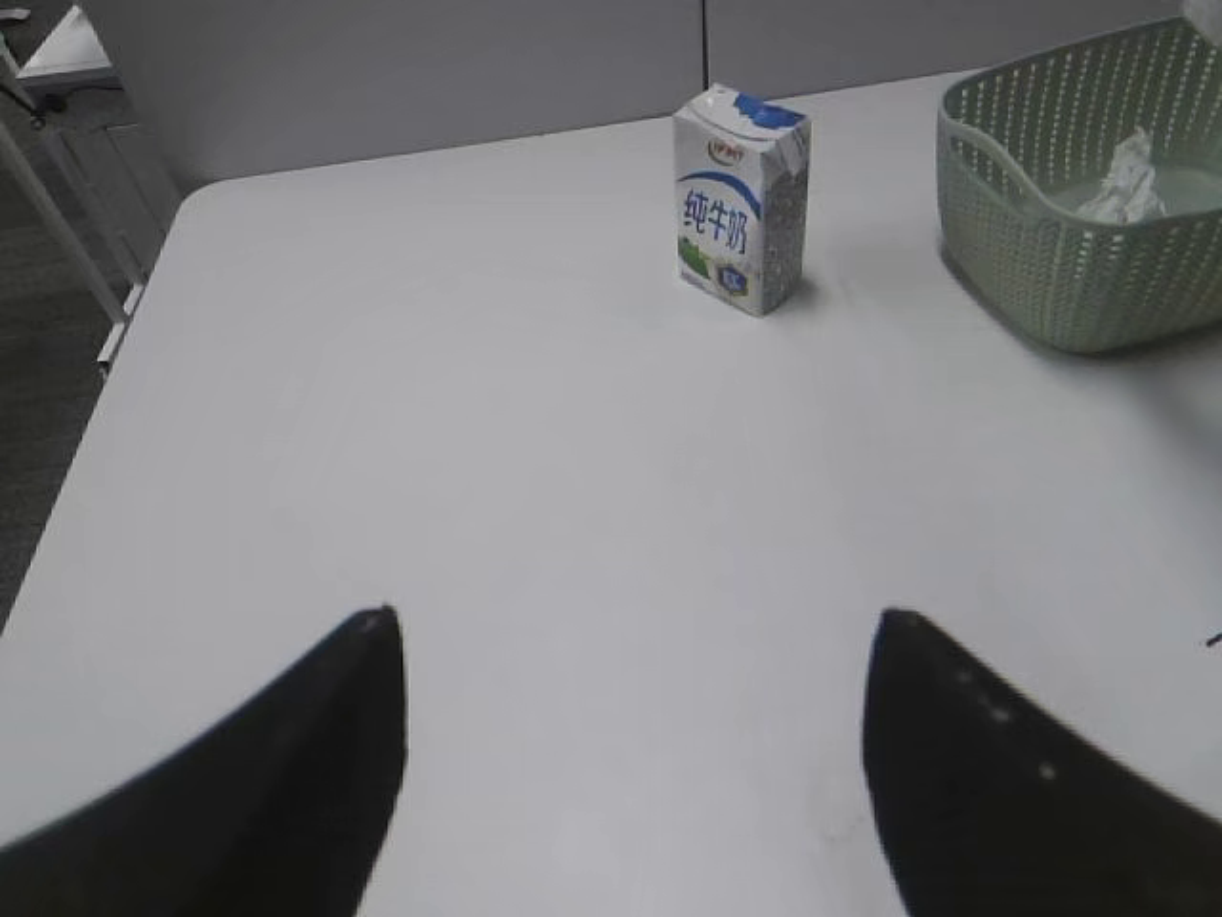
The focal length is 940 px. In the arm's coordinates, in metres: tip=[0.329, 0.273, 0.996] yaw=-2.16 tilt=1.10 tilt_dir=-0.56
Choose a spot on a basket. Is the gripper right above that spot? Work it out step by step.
Basket: at (1070, 268)
Spot straight below the gripper: below the picture
Offset right in the picture ~ 0.185 m
Offset up in the picture ~ 0.276 m
Picture right, in the arm's axes = (cos(yaw), sin(yaw)) = (cos(-2.16), sin(-2.16)) = (-0.556, -0.831)
Picture up, in the arm's axes = (-sin(yaw), cos(yaw)) = (0.831, -0.556)
Move = offset right * picture right + offset up * picture up = 0.185 * (-0.556, -0.831) + 0.276 * (0.831, -0.556) = (0.126, -0.307) m
Goal = tip + move = (0.329, 0.273) + (0.126, -0.307) = (0.455, -0.034) m
Length of the move = sqrt(0.126**2 + (-0.307)**2) = 0.332 m
Lined up (within 0.02 m)? 0.332 >= 0.02, so no
